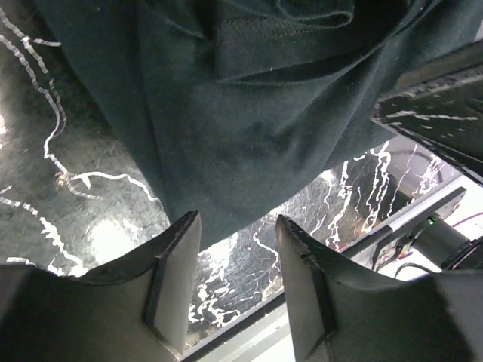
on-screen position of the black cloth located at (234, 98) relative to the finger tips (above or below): Above
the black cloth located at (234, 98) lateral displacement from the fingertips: Left 0.2 centimetres
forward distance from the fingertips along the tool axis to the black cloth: 4.0 centimetres
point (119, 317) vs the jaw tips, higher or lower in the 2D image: Lower
